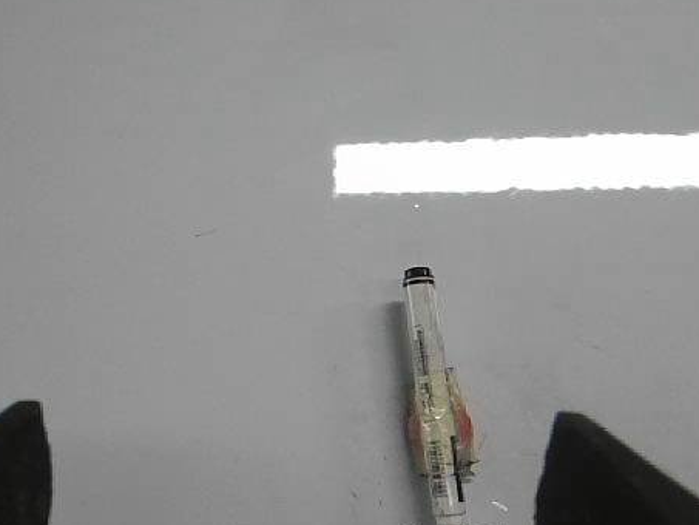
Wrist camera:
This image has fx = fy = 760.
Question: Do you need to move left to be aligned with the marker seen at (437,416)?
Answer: no

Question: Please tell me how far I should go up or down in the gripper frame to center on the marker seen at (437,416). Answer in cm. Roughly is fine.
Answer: Move 12 centimetres down.

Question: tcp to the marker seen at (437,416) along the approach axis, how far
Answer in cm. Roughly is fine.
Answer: I'd say 20 centimetres.

